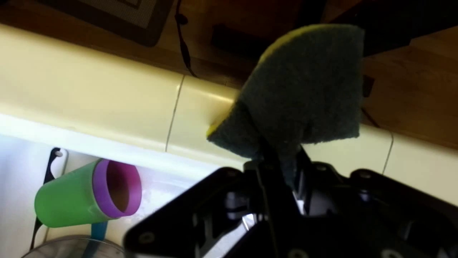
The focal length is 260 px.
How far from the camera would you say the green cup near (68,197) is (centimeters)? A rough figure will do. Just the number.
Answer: 30
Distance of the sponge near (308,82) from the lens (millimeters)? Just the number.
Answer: 124
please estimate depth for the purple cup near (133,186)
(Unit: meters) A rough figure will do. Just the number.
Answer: 0.35
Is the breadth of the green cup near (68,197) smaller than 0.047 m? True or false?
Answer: False.
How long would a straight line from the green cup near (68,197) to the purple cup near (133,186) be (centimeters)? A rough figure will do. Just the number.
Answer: 8
